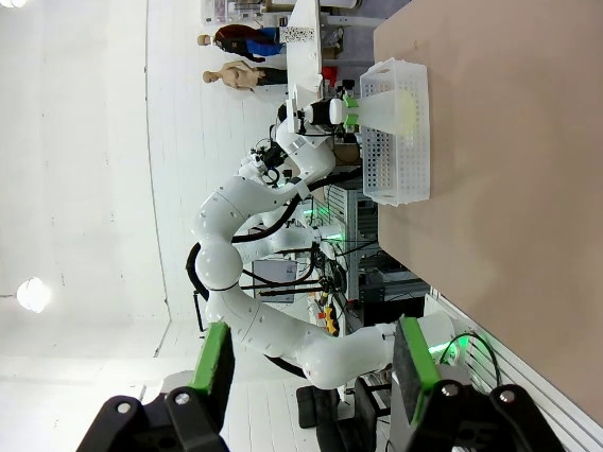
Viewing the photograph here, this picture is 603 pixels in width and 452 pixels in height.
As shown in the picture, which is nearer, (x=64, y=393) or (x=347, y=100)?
(x=347, y=100)

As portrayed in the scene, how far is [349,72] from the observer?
381.8 centimetres

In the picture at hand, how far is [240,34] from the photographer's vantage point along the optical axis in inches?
147.09

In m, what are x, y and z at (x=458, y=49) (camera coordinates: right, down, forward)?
(0.265, -0.300, 0.569)

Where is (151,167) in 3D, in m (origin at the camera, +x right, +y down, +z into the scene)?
(-1.780, -0.705, 4.303)

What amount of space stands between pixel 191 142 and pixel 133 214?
3.705ft

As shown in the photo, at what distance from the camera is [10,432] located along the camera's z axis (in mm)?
2475

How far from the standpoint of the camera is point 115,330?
4.403m

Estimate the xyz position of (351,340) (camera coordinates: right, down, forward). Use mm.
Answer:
(117, 263, 859)

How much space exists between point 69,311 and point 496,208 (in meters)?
5.298

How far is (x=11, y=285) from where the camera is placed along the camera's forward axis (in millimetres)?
4163

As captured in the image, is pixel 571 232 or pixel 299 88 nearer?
pixel 571 232

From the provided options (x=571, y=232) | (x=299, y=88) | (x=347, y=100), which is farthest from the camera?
(x=299, y=88)

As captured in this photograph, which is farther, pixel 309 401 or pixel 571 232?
pixel 309 401

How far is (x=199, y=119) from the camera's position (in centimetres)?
429.8

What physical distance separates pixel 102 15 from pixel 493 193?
490.9cm

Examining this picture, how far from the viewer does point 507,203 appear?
492 mm

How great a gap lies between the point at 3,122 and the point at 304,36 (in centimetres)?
433.1

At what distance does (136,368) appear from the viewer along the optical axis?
3.732 meters

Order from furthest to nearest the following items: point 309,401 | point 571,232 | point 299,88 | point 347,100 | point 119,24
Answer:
point 119,24 → point 309,401 → point 299,88 → point 347,100 → point 571,232

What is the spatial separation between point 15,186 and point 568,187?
5.362 metres

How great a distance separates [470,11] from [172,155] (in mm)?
4253

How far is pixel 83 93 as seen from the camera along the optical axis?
393.0 centimetres
